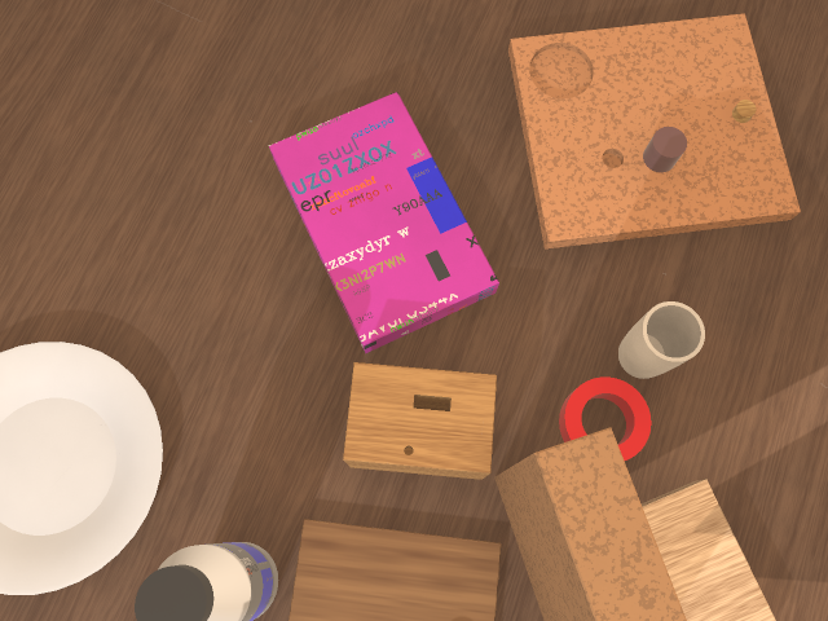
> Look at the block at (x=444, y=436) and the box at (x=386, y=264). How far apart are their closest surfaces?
1.7 cm
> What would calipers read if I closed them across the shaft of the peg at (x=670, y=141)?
2.2 cm
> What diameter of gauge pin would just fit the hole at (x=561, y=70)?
4.4 cm
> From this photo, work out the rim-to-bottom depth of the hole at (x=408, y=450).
0.9 cm
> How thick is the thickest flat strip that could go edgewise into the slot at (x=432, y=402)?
0.8 cm
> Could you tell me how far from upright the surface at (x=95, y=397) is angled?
62°
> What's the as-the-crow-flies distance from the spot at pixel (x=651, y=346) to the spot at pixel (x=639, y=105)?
18.7 cm
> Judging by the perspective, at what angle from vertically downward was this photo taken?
16°
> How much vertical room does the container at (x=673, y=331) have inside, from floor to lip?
5.9 cm
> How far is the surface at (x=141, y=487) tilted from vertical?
66°
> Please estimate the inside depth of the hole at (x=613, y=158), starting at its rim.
0.7 cm
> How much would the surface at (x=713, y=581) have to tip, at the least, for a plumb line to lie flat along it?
90°
